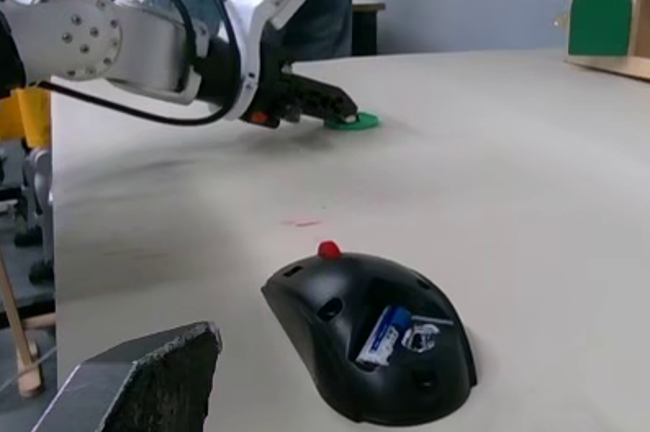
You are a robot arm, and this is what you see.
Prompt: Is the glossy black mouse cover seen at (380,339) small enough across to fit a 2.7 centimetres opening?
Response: No.

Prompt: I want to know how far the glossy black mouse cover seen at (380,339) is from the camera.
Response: 8.9 inches from the camera.

